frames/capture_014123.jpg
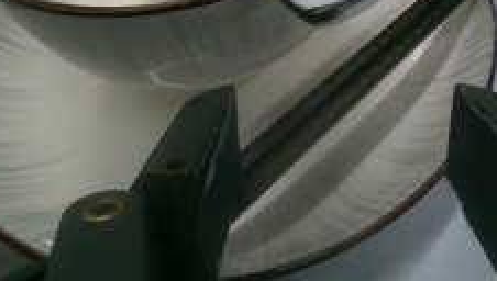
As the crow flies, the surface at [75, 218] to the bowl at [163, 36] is 5 centimeters.
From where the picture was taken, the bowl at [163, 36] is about 11 centimeters away.
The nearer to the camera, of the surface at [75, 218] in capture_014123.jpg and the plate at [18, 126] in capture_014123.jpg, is the surface at [75, 218] in capture_014123.jpg.
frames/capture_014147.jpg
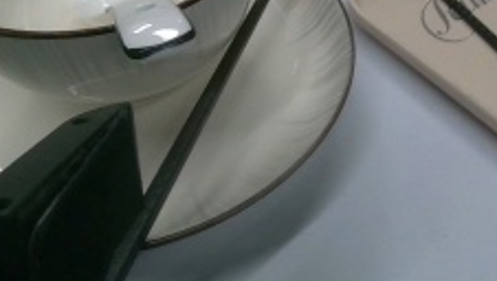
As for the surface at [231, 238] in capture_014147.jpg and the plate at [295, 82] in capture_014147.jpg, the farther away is the plate at [295, 82] in capture_014147.jpg.
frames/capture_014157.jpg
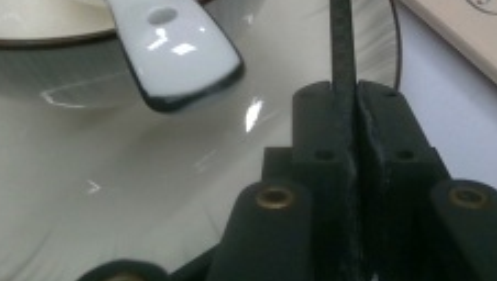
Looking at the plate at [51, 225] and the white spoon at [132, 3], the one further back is the plate.
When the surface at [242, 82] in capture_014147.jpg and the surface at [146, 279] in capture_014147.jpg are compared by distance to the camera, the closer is the surface at [146, 279] in capture_014147.jpg.
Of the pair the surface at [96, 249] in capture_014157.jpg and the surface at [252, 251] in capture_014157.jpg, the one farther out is the surface at [96, 249] in capture_014157.jpg.
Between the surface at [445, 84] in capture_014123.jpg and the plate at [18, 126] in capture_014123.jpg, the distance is 14 centimeters.
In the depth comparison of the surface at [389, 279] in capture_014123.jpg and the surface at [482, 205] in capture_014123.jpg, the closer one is the surface at [482, 205] in capture_014123.jpg.
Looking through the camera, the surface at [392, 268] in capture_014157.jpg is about 8 centimeters away.
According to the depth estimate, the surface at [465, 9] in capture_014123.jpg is 15 centimeters from the camera.
